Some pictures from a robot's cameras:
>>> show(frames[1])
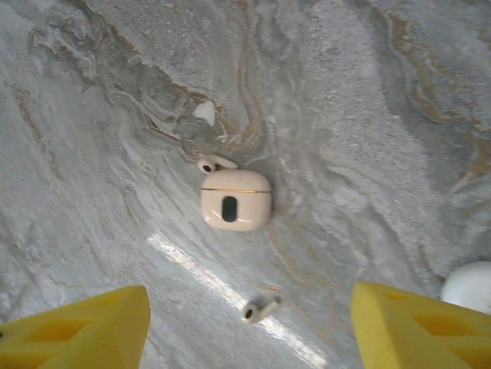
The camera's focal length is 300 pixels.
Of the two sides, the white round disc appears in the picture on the right.
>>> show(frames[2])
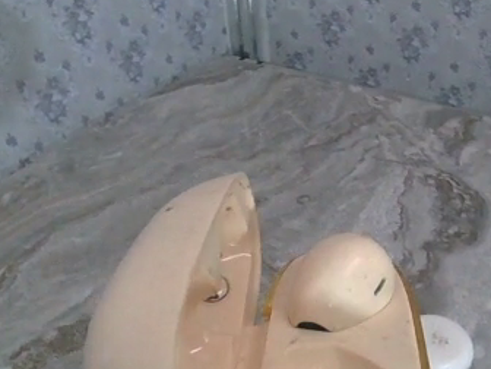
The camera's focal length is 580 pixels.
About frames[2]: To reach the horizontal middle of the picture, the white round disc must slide left.
